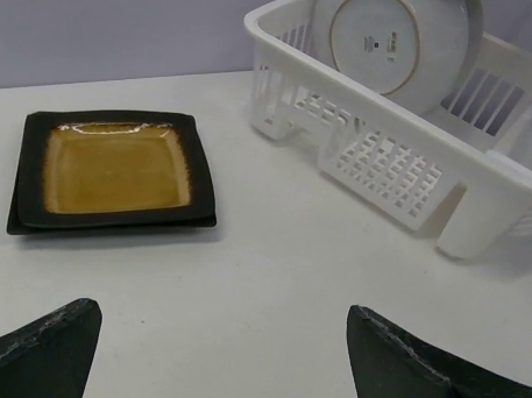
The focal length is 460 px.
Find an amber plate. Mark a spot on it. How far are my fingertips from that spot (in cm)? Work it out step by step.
Where the fingertips would meet: at (219, 313), depth ~ 14.9 cm
Amber plate: at (97, 170), depth ~ 51.5 cm
Forward = object depth - fingertip depth = 51.5 - 14.9 = 36.6 cm
Right of the fingertips ~ -15.3 cm
Down from the fingertips ~ -12.1 cm
Distance = sqrt(forward**2 + right**2 + down**2) = sqrt(36.6**2 + (-15.3)**2 + (-12.1)**2) = 41.5 cm
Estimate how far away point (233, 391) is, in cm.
39.3
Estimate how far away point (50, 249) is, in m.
0.46
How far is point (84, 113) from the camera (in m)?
0.56
